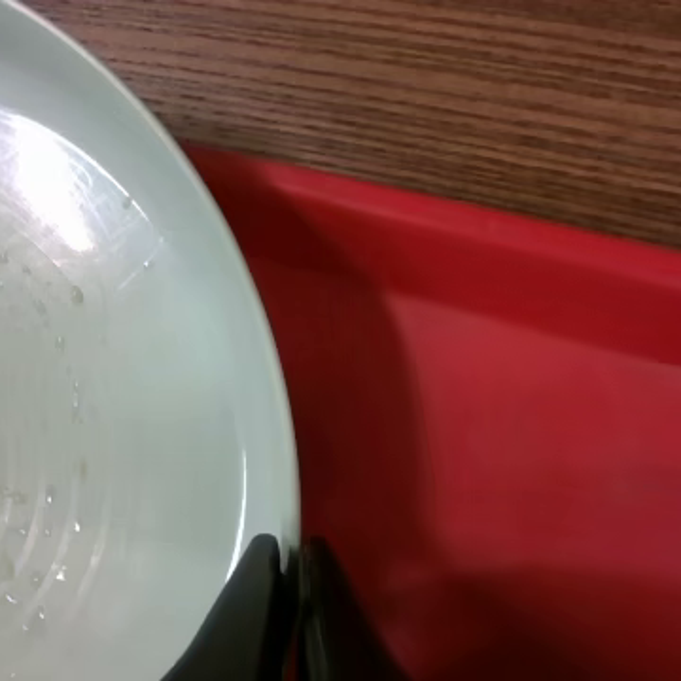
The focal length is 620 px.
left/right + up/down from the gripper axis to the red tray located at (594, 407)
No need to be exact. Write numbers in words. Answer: Five centimetres right and two centimetres up
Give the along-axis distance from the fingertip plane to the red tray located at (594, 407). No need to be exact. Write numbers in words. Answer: Two centimetres
